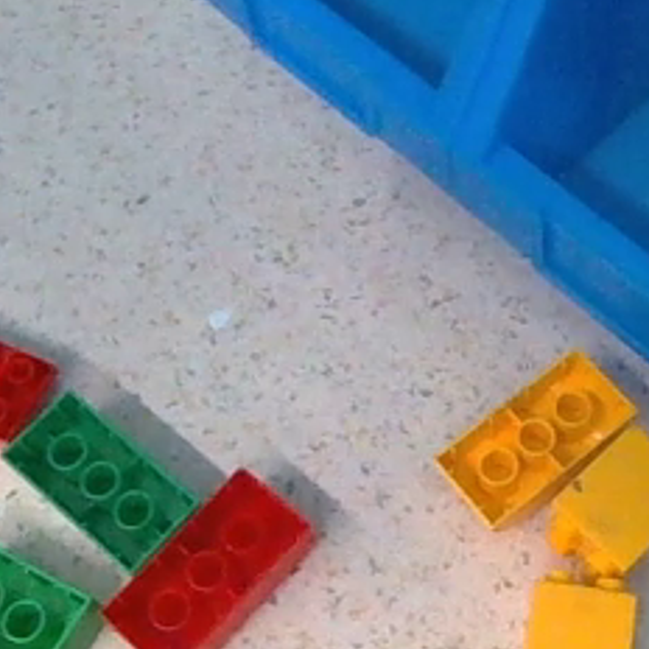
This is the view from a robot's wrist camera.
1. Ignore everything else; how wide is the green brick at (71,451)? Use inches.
1.2 inches
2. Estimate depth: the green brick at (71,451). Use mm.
366 millimeters
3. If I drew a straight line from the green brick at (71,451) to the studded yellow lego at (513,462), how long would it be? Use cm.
14.8 centimeters
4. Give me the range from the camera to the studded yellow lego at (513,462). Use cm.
36.0 centimeters
